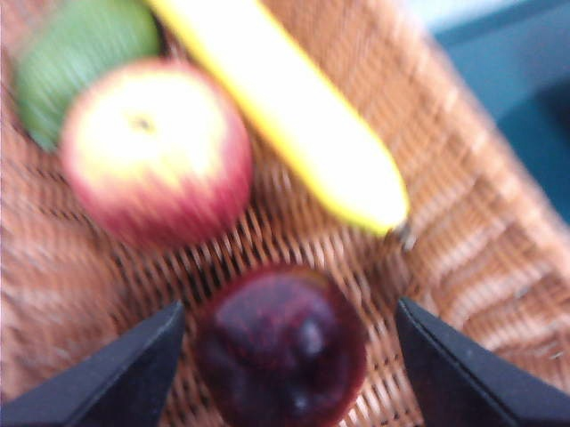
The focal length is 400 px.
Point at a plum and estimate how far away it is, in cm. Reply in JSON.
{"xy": [283, 346], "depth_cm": 12.6}
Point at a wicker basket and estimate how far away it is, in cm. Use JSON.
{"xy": [462, 266], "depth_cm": 16.8}
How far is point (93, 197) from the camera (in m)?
0.143
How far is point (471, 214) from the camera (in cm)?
16.0
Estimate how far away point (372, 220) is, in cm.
16.4
